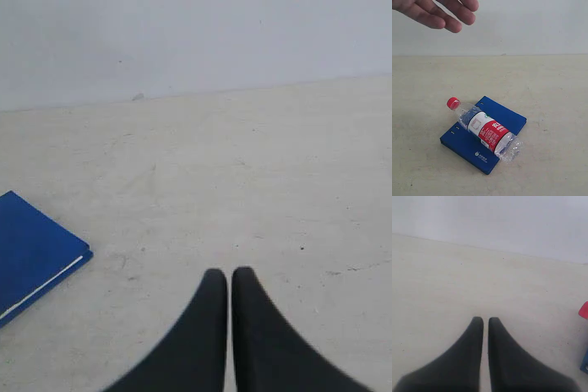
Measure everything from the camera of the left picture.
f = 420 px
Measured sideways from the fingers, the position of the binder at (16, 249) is 0.202 m to the left.
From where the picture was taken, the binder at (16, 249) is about 0.399 m away.
